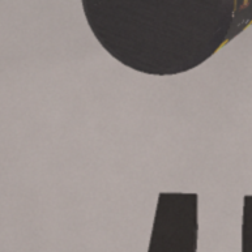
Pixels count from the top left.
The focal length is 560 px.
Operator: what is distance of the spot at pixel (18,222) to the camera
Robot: 45.8 cm
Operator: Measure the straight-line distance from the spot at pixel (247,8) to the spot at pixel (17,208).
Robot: 27.3 cm
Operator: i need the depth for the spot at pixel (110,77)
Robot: 38.5 cm
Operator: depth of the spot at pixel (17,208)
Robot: 45.3 cm
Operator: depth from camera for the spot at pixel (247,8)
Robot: 24.7 cm
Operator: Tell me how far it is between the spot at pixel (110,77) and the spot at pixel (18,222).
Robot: 14.9 cm
